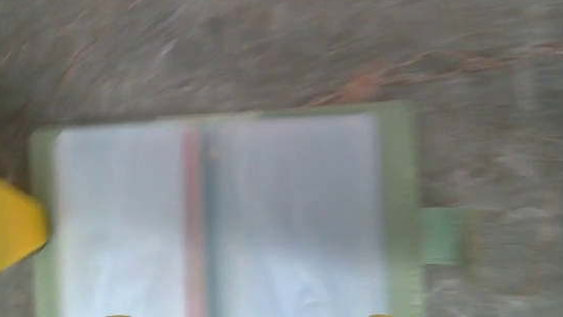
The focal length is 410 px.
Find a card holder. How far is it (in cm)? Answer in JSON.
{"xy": [224, 236], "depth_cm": 15.9}
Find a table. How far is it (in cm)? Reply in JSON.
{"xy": [224, 19], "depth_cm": 16.8}
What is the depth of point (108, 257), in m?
0.17
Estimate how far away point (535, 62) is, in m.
0.15
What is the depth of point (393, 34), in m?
0.16
